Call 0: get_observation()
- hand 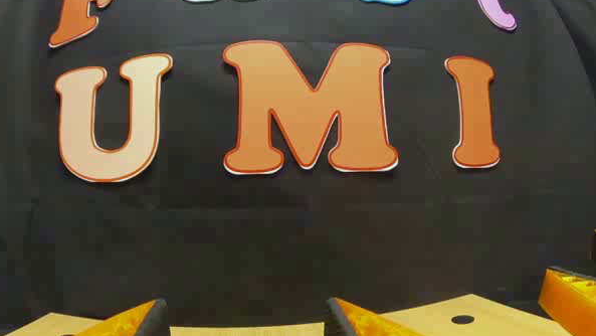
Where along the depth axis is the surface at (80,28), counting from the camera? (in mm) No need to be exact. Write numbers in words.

Six hundred thirty-six millimetres.

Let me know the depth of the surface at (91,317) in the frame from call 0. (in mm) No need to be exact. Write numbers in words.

Five hundred eighty-two millimetres.

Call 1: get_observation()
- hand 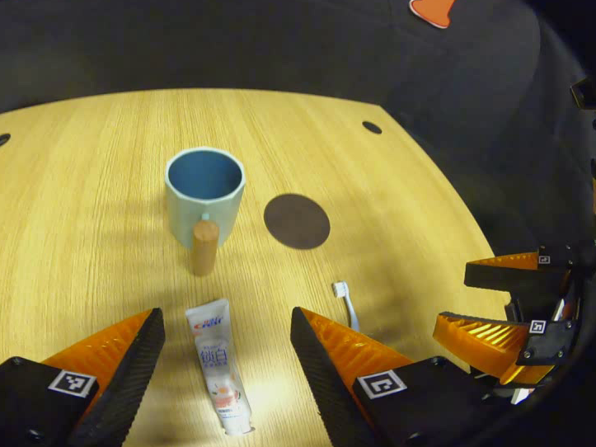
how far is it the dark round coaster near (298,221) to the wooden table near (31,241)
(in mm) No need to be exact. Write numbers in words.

Three hundred nine millimetres.

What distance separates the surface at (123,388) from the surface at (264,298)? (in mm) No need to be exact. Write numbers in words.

One hundred seventy-six millimetres.

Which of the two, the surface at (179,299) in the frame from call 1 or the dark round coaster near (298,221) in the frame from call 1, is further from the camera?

The dark round coaster near (298,221) in the frame from call 1.

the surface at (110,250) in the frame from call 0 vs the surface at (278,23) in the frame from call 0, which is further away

The surface at (278,23) in the frame from call 0.

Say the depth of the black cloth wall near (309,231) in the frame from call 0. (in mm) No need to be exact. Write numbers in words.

Six hundred sixty-five millimetres.

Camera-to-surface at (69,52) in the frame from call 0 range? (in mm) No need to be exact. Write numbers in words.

Six hundred eighteen millimetres.

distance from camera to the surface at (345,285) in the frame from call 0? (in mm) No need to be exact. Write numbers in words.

Six hundred seventy-six millimetres.

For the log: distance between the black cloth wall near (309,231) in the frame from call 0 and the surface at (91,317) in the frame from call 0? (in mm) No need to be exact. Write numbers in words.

Five hundred eighty-one millimetres.

